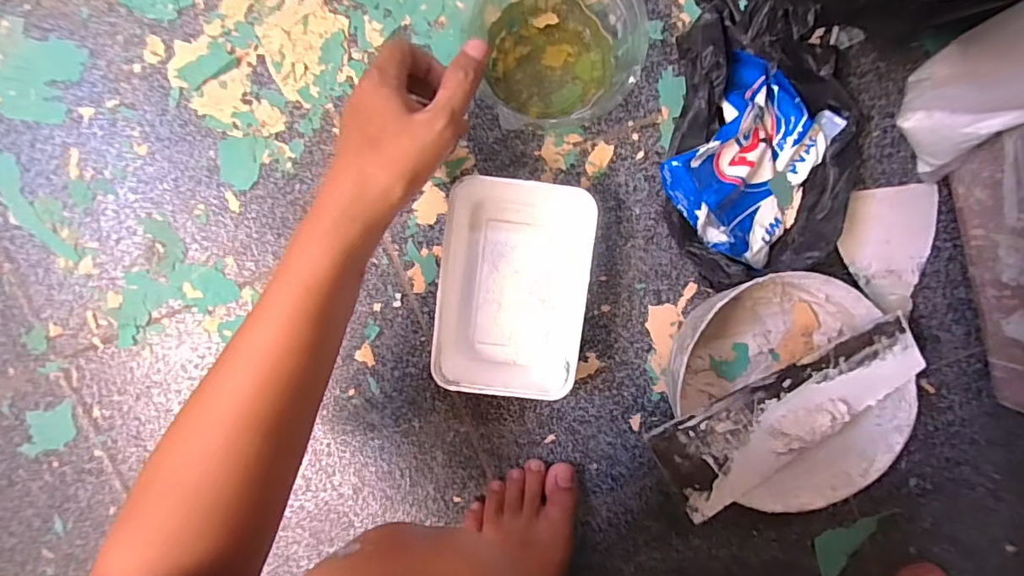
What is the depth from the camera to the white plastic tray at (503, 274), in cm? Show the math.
Edge pixels: (523, 179), (498, 395)
Physical size across the view: about 18.0 cm
Apparent size = sqrt((523 - 498)^2 + (395 - 179)^2) = 217 px
Focal length: about 500 px
Depth = focal length * physical size / apparent size = 500 * 18.0 / 217 = 41.5 cm
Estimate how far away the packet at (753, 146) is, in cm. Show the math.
Edge pixels: (794, 86), (699, 238)
Physical size across the view: about 14.5 cm
Apparent size = sqrt((794 - 699)^2 + (238 - 86)^2) = 179 px
Depth = focal length * physical size / apparent size = 500 * 14.5 / 179 = 40.5 cm
